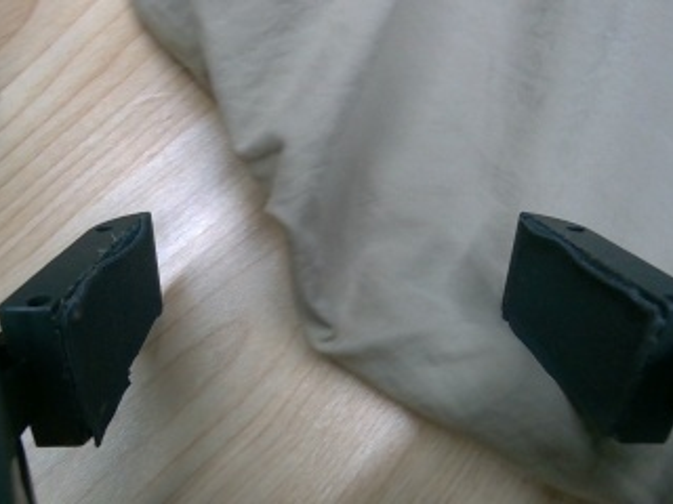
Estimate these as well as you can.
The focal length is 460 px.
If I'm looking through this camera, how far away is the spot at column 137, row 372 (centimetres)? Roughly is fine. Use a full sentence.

From where the picture was taken, the spot at column 137, row 372 is about 9 cm away.

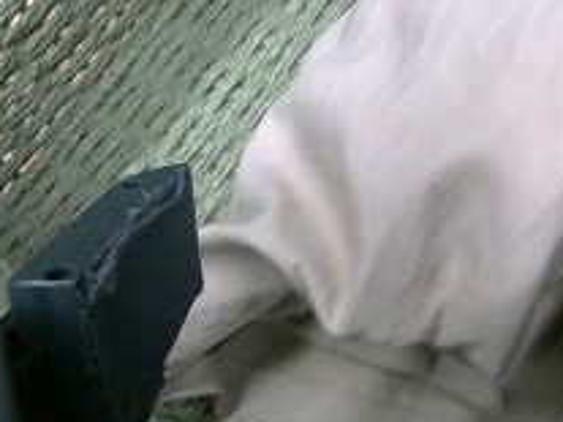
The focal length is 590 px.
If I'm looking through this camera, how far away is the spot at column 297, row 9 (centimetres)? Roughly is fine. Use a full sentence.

From where the picture was taken, the spot at column 297, row 9 is about 26 cm away.

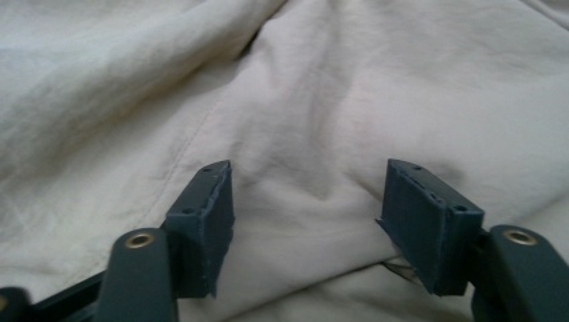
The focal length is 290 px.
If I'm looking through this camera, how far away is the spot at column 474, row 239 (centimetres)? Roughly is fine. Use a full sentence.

From where the picture was taken, the spot at column 474, row 239 is about 7 cm away.

